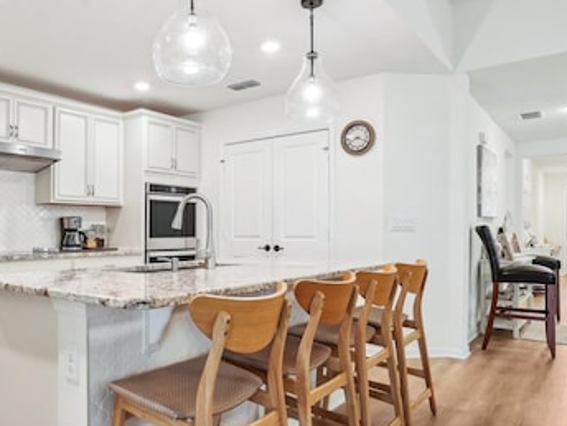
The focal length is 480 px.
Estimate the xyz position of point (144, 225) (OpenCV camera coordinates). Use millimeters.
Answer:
(-1350, 119, 4434)

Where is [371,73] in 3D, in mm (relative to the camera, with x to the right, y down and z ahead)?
(688, -1137, 4180)

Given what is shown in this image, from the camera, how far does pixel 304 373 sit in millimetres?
1598

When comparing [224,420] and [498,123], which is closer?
[224,420]

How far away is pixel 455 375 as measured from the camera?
3.65 metres

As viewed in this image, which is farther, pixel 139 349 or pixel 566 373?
pixel 566 373

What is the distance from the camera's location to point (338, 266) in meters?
2.49

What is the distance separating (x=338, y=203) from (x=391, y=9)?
1734mm

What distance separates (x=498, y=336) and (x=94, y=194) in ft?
13.9

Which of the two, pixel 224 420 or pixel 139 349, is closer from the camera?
pixel 139 349

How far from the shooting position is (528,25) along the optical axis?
13.0 ft

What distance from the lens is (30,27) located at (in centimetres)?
293

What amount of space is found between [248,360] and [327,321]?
33 cm

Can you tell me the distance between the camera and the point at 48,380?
1.56m

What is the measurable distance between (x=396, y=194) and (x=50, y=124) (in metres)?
3.02

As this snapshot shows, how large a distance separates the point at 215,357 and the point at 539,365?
3625 millimetres

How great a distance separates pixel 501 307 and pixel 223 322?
14.3 feet

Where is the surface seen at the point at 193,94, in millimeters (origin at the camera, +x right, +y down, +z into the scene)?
(-885, -1127, 4578)

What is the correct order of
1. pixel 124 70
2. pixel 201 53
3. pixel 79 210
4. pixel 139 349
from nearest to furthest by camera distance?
pixel 139 349 → pixel 201 53 → pixel 124 70 → pixel 79 210

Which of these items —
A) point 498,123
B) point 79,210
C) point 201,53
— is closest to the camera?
point 201,53

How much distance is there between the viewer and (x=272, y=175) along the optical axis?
4671mm

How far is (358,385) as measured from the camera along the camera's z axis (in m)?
2.06

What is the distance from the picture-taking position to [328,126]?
4401 millimetres
